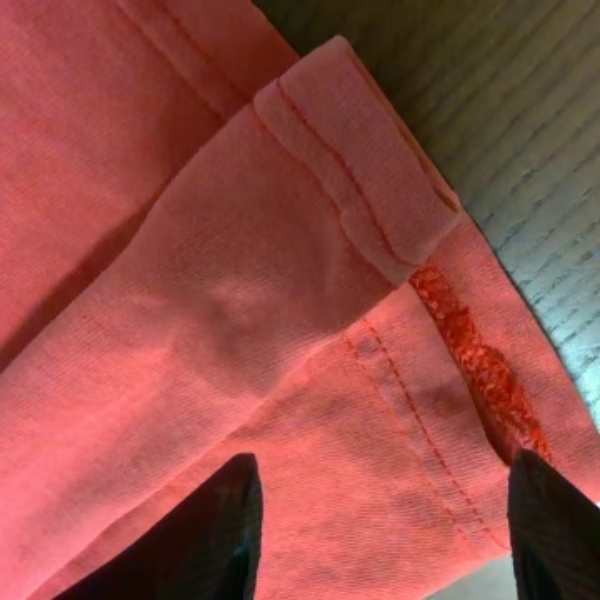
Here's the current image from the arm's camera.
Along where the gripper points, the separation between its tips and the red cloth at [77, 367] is 1 in.
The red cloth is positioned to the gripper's left.
